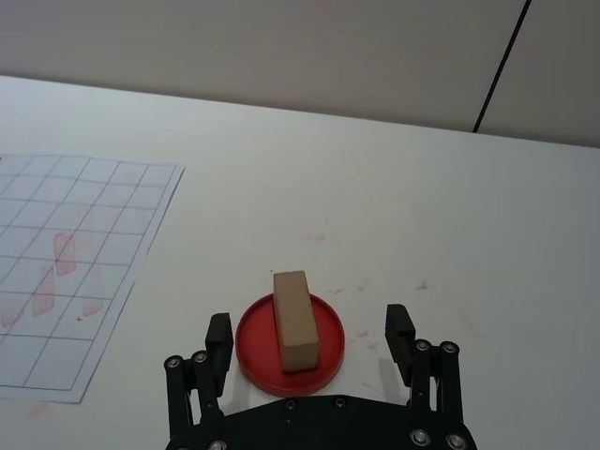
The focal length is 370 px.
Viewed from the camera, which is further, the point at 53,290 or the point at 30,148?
the point at 30,148

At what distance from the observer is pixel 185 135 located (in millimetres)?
368

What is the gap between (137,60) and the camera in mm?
397

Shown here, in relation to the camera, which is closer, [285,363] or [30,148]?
[285,363]

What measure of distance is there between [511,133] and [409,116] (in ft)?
0.38

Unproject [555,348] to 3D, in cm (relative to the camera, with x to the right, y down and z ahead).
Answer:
(18.4, 9.0, 26.5)

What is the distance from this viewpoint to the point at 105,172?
0.33 meters

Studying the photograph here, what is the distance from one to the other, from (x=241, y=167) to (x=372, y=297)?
0.17 meters

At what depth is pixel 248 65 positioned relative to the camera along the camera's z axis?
0.39 m

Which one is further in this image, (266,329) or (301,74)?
(301,74)

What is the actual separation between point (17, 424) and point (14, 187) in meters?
0.20

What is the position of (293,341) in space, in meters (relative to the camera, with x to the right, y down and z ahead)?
(-0.005, 0.067, 0.210)

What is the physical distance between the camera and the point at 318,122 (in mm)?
394

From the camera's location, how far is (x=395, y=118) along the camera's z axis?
1.359ft

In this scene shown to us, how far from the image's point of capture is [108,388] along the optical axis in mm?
233

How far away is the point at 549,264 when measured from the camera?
1.002 ft

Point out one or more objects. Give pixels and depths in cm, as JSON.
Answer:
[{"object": "stamp", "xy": [292, 317], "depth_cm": 21.9}]

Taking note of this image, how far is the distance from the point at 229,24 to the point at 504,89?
287 millimetres
